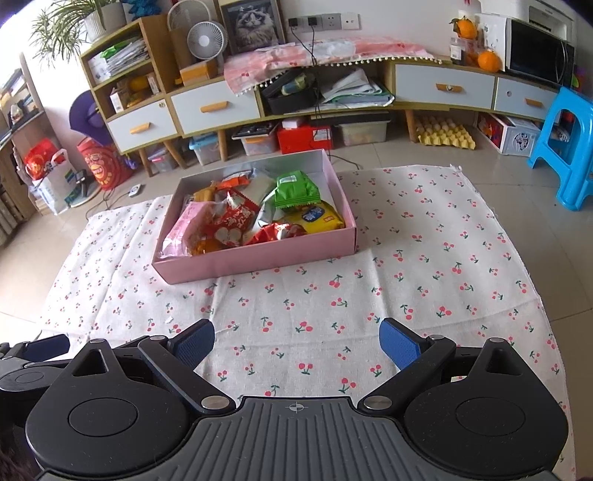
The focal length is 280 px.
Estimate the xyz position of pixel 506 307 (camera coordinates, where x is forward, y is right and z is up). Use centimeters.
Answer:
(24.1, 23.3, -5.8)

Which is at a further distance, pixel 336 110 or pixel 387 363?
pixel 336 110

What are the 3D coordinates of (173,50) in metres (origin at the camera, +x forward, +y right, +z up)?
(0.891, -0.557, 0.919)

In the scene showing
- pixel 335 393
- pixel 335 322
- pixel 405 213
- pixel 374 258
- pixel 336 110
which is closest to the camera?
pixel 335 393

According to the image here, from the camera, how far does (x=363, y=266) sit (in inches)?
12.62

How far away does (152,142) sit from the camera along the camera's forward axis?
1.11 m

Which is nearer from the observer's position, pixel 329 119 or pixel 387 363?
pixel 387 363

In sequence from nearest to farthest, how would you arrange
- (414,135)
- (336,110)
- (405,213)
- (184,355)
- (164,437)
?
(164,437)
(184,355)
(405,213)
(336,110)
(414,135)

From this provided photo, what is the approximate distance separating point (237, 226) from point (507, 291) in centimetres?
34.1

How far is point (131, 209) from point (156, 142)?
81.9 cm

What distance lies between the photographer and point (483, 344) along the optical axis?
0.745 feet

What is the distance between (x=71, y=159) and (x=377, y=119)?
184.3 centimetres

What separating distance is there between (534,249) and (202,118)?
4.461ft

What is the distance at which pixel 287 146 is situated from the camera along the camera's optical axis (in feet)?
3.68

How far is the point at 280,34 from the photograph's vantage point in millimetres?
938

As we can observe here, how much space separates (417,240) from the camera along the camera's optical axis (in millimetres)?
333

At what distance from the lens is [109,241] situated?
17.29 inches

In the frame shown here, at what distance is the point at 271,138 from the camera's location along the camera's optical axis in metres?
1.13

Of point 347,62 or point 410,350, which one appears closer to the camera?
point 410,350

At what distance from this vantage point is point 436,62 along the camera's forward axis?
774 mm

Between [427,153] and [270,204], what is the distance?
0.98 m

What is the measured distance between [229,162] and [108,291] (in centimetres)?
99.1

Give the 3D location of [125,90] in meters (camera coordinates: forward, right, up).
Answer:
(0.962, -0.829, 0.797)
